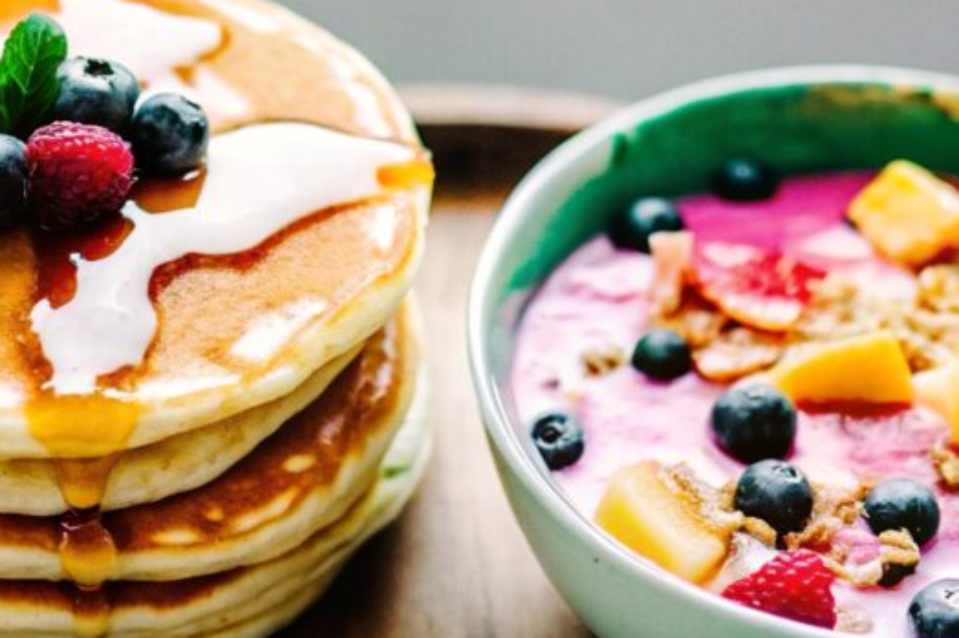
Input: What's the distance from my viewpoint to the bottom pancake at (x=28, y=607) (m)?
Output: 0.418 metres
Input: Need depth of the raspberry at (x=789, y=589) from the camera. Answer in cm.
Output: 39.8 centimetres
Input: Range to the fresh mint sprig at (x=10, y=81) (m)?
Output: 0.431 metres
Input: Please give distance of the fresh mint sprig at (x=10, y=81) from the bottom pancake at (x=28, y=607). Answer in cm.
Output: 8.0 centimetres
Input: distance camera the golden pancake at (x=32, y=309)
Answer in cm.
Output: 41.7 centimetres
